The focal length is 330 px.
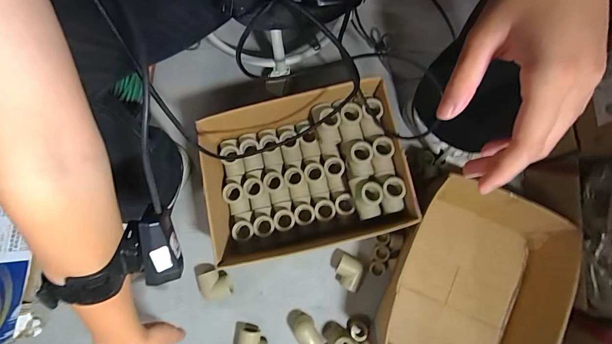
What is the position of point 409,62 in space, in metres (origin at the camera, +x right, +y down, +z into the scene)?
(0.191, -0.203, 0.619)

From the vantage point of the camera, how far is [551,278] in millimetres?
486

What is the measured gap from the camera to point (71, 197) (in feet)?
0.728

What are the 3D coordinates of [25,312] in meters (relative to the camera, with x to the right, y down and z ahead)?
(-0.453, 0.228, 0.539)

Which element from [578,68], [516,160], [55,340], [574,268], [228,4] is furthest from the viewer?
[55,340]

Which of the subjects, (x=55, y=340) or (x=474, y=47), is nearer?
(x=474, y=47)

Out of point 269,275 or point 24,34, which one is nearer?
point 24,34

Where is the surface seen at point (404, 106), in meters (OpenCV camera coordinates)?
(0.179, -0.120, 0.605)

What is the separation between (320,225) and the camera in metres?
0.567

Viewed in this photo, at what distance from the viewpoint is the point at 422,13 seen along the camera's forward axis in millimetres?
617

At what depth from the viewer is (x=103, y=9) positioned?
0.258 m

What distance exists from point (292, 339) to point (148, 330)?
27.5cm

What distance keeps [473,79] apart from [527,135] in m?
0.045

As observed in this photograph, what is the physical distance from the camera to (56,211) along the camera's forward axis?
0.711ft

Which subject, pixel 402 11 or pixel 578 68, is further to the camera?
pixel 402 11

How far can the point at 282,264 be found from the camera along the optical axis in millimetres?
584

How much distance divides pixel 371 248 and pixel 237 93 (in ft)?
1.215

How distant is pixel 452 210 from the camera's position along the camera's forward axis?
0.591m

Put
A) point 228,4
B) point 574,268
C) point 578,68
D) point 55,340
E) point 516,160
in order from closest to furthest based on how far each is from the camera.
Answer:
point 578,68, point 516,160, point 228,4, point 574,268, point 55,340

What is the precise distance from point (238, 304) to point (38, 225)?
41.1cm

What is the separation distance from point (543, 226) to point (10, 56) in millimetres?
648

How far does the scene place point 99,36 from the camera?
26.7cm

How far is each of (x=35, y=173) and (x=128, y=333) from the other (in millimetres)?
194
